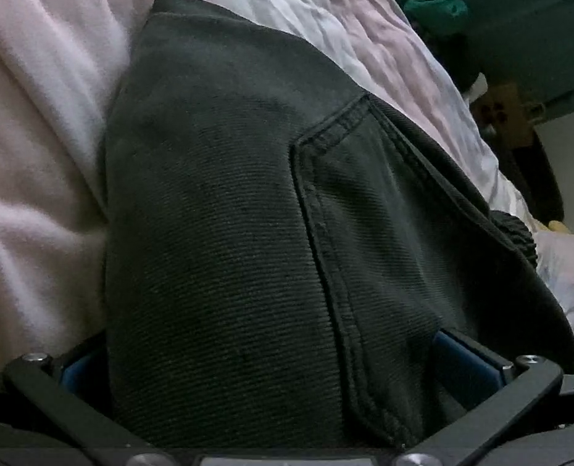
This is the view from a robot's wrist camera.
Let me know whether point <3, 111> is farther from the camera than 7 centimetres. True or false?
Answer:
True.
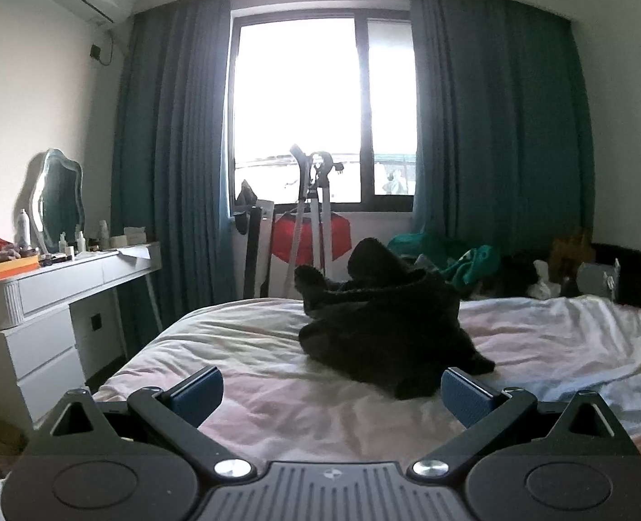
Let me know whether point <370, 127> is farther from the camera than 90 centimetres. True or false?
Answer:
True.
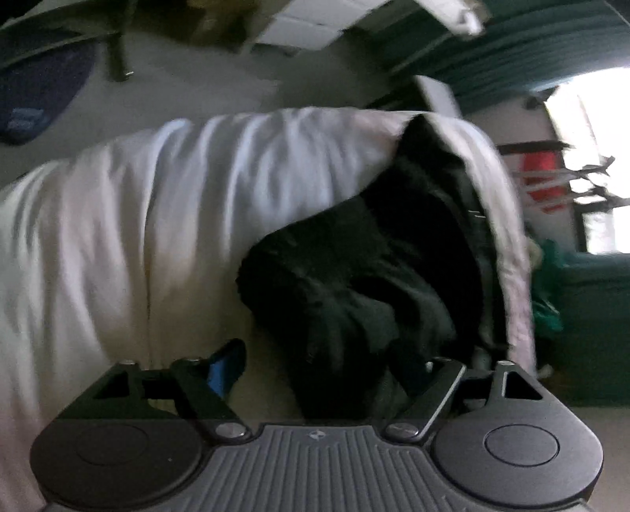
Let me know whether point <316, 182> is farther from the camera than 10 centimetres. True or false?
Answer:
True.
